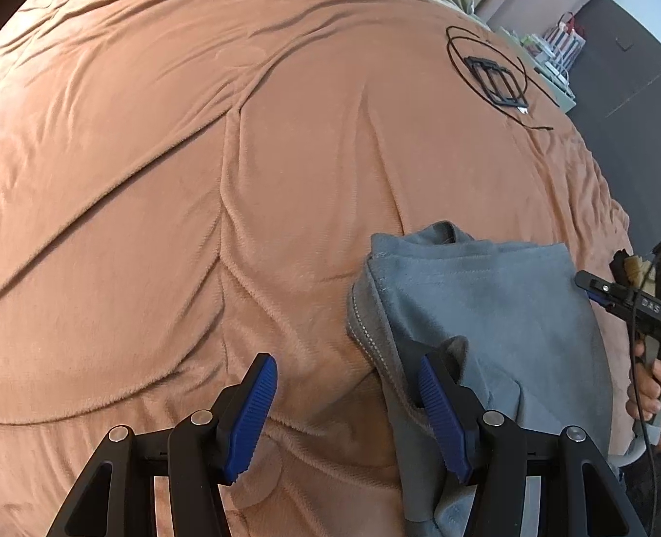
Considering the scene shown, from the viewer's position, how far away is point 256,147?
20.6cm

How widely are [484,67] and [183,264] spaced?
568 mm

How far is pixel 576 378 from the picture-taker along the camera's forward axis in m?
0.196

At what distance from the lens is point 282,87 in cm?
24.0

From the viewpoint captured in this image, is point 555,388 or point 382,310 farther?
point 555,388

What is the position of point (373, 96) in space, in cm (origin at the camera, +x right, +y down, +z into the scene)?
(4.3, -17.9, 27.3)

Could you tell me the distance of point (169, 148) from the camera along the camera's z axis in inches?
7.20

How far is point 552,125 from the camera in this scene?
454 millimetres

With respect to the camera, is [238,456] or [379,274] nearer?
[238,456]

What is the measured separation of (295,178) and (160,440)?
18.0 centimetres

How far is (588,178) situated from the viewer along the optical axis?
0.432 meters

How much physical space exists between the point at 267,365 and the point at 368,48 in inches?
15.26

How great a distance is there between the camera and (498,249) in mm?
213

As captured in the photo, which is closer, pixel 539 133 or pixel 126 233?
pixel 126 233

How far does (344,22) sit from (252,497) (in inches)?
19.66

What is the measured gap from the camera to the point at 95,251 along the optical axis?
14.1cm

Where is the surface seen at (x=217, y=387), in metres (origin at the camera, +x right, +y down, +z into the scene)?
(-0.060, 0.061, 0.140)

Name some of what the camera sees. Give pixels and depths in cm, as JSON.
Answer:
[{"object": "grey garment", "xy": [479, 313], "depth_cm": 18.7}, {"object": "orange blanket", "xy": [195, 186], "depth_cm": 18.1}]
